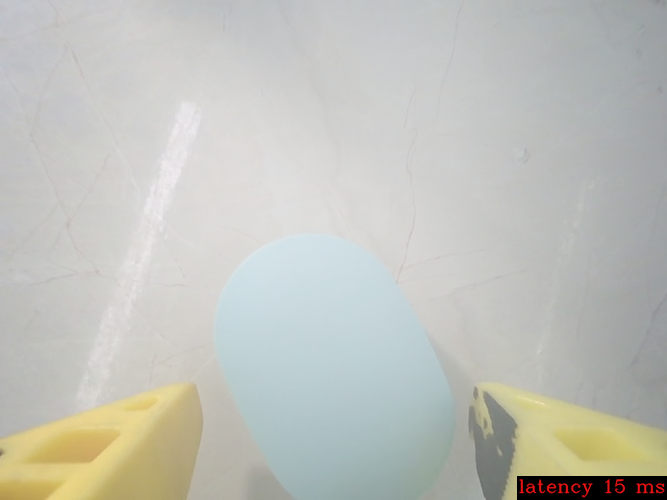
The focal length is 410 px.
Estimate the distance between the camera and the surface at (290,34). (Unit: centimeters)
11cm

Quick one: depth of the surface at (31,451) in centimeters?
6cm

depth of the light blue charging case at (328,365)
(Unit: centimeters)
8cm

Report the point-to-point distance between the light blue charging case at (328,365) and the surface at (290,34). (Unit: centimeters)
9cm

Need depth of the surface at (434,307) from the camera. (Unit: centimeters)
11cm

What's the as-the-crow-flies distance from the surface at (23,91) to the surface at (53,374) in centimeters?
7cm

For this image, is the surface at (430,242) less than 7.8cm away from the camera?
No

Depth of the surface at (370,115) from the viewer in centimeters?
11cm

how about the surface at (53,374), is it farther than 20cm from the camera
No

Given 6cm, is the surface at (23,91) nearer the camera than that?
No

